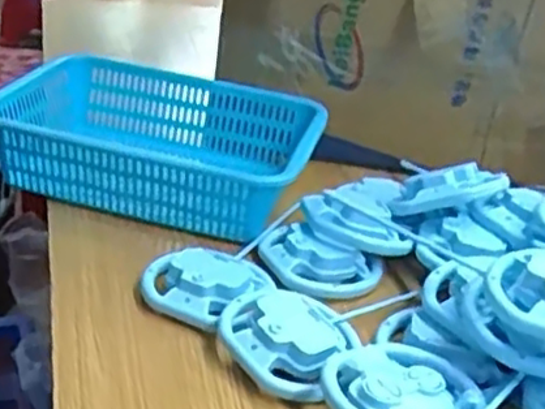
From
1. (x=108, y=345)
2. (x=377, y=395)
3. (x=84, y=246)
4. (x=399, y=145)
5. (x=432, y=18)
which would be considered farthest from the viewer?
(x=399, y=145)

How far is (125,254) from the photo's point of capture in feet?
2.304

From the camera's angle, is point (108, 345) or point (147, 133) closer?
point (108, 345)

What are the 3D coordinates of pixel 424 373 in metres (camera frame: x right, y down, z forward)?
(0.099, 0.110, 0.532)

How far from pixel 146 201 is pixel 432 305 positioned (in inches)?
10.67

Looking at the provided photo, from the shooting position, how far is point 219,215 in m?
0.713

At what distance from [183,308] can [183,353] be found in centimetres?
4.2

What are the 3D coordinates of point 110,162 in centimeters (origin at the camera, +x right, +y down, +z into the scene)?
(-14.2, -3.7, 70.4)

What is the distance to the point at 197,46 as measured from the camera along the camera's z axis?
5.209ft

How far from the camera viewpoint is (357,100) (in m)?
0.878

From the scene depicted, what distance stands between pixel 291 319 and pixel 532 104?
432 mm

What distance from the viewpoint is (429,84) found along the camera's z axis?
85.7cm

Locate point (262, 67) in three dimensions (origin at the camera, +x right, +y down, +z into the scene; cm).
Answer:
(-1.1, -14.7, 87.4)

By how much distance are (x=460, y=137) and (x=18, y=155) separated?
46.8 centimetres

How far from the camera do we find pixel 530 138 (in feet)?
2.922

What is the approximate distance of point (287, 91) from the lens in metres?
0.879

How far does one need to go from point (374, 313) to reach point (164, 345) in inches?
6.75

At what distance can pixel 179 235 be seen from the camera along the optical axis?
0.734m

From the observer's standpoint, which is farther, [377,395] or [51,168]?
[51,168]

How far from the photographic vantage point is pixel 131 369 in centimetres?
55.6

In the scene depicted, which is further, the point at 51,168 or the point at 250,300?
the point at 51,168

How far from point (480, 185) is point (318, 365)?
0.251 metres

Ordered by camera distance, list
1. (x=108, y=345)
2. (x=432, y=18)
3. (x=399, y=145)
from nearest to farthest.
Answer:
(x=108, y=345) → (x=432, y=18) → (x=399, y=145)
